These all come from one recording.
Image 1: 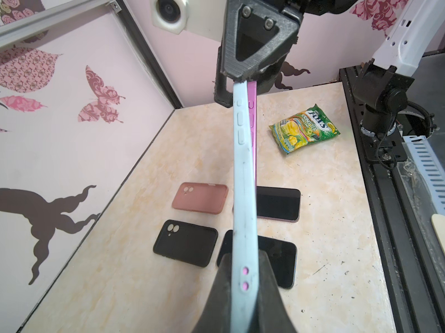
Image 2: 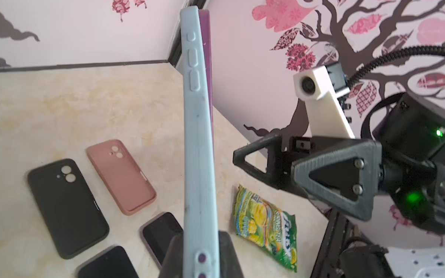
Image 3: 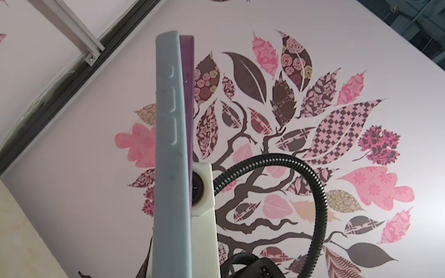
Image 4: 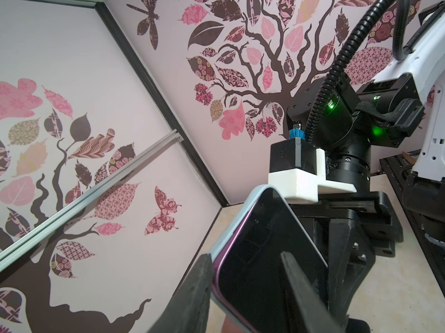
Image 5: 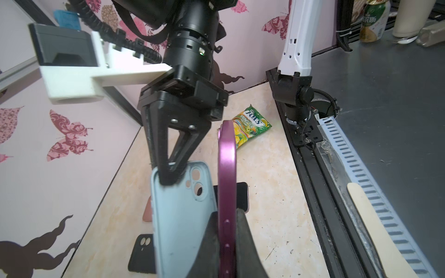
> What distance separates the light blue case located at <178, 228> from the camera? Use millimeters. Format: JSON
{"value_mm": 153}
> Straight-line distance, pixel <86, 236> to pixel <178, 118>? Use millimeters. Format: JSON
{"value_mm": 643}
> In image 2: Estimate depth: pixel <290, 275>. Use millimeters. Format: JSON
{"value_mm": 546}
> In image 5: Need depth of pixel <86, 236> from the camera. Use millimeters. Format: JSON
{"value_mm": 515}
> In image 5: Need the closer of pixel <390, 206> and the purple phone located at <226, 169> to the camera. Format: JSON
{"value": "purple phone located at <226, 169>"}
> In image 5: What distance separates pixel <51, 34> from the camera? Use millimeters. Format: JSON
{"value_mm": 99}
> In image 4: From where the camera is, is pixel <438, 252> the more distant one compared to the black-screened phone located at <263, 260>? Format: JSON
{"value": true}
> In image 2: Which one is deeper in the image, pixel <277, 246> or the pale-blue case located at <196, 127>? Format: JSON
{"value": "pixel <277, 246>"}
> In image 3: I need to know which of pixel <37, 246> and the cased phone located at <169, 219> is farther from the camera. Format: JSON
{"value": "pixel <37, 246>"}
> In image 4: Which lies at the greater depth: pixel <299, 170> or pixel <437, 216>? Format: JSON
{"value": "pixel <437, 216>"}
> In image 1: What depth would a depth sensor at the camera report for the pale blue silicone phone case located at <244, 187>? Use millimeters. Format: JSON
{"value_mm": 89}
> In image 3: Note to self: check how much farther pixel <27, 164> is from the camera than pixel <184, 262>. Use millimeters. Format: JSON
{"value_mm": 741}
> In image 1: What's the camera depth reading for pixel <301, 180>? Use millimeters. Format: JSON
{"value_mm": 414}
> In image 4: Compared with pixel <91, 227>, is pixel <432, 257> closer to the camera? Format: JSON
{"value": true}
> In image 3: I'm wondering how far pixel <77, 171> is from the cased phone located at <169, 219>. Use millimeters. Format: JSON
{"value_mm": 823}
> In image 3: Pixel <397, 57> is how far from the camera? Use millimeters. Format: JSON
{"value_mm": 831}
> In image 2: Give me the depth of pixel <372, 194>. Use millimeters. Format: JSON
{"value_mm": 240}
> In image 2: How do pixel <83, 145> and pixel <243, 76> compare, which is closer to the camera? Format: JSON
{"value": "pixel <83, 145>"}
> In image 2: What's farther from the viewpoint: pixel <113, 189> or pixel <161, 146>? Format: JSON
{"value": "pixel <161, 146>"}
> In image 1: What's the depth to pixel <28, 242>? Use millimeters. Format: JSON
{"value_mm": 520}
